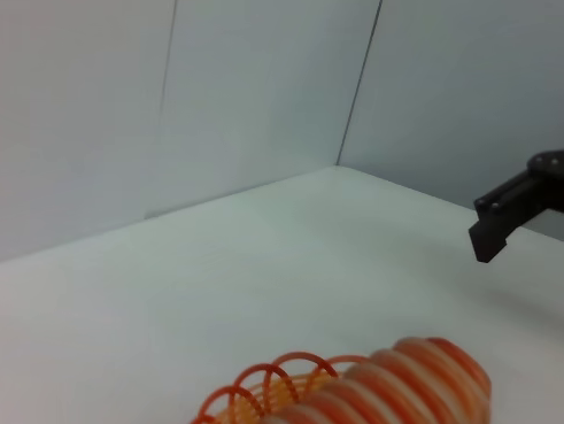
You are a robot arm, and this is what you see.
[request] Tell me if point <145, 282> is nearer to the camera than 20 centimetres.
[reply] No.
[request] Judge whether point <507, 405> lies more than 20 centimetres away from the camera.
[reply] Yes.
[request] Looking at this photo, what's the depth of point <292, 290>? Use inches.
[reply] 21.9 inches.
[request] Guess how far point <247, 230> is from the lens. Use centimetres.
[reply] 65.2 centimetres.
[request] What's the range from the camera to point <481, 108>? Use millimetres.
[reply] 856 millimetres.
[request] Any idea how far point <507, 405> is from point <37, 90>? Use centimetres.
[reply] 37.2 centimetres.
